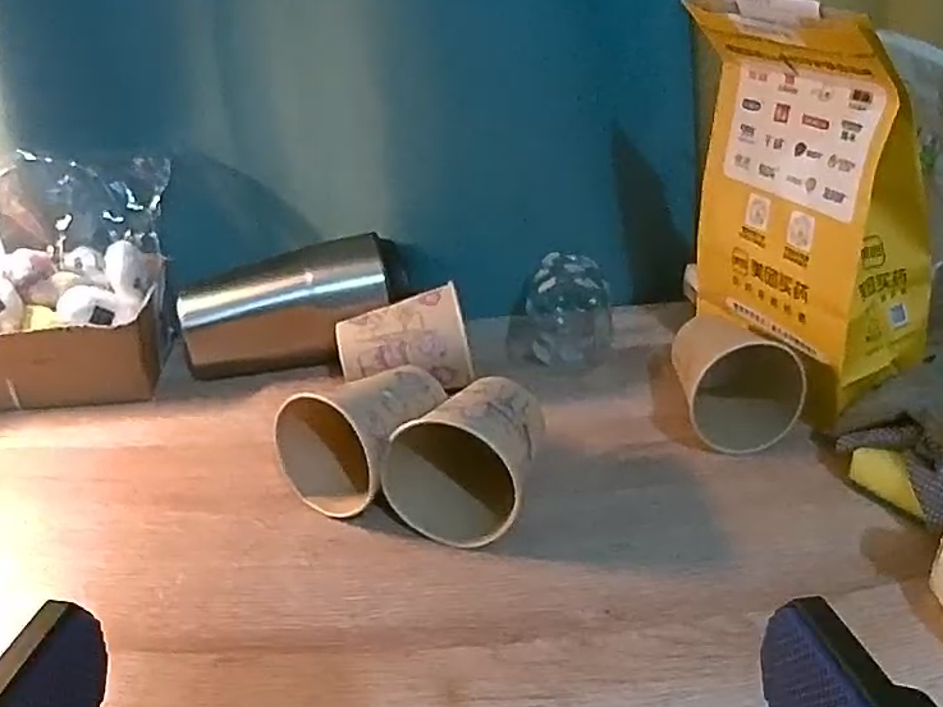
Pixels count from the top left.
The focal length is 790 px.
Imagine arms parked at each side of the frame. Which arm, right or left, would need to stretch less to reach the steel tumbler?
Left.
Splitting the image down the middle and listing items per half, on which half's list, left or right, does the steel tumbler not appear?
Right.
